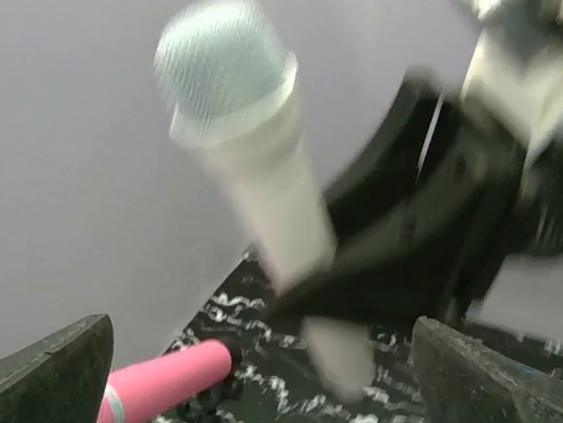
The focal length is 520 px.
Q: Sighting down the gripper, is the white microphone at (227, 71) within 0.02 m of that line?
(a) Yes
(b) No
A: (b)
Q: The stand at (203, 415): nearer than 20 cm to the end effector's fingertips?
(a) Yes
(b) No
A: (b)
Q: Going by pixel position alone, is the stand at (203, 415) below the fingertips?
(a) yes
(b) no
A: (a)
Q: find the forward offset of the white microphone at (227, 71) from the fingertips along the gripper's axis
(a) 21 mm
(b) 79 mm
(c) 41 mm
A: (b)
